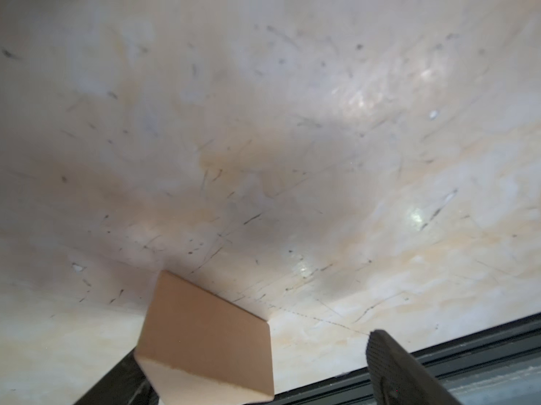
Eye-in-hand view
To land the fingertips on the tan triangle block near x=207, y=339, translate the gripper 2 cm to the left, 1 cm up and 0 cm back.
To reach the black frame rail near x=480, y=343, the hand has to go right.
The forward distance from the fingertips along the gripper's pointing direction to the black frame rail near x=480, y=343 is 3 cm.
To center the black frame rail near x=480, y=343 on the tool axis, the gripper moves 13 cm to the right and 5 cm down.
